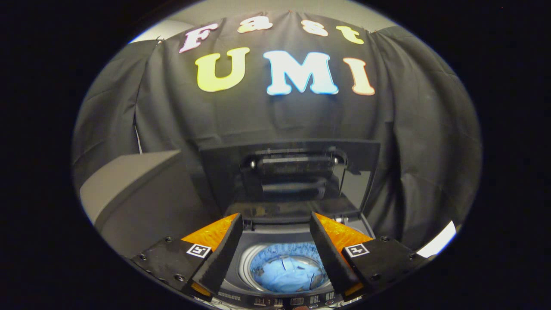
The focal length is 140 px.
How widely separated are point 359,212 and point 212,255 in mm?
380

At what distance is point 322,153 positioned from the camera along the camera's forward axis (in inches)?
10.03

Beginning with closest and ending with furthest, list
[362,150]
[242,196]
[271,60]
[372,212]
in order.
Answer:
[362,150] < [242,196] < [271,60] < [372,212]

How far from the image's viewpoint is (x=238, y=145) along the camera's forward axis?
251 mm

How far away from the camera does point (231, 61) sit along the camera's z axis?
0.551m

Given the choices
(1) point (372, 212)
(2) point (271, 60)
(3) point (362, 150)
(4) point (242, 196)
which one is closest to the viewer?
(3) point (362, 150)

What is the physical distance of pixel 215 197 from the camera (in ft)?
1.002

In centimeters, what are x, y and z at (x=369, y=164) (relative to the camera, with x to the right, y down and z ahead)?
(19.8, 0.8, 26.2)

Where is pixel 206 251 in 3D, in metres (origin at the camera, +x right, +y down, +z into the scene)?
(-0.046, 0.066, 0.062)

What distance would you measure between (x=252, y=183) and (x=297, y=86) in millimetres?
568

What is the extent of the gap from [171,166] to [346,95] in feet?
2.579

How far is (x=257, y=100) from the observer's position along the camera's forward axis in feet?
2.066

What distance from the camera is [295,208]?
0.315 m

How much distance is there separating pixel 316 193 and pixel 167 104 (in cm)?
92.5

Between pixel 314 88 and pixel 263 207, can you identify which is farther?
pixel 314 88

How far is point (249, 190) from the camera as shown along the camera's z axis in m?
0.294

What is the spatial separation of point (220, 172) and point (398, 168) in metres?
0.892

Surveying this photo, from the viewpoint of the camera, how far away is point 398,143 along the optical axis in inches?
22.57

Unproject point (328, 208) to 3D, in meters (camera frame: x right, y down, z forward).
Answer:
(0.123, 0.135, 0.316)

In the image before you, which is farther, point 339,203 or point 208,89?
point 208,89

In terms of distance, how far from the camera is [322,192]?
0.968 ft

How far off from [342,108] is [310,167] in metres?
0.546
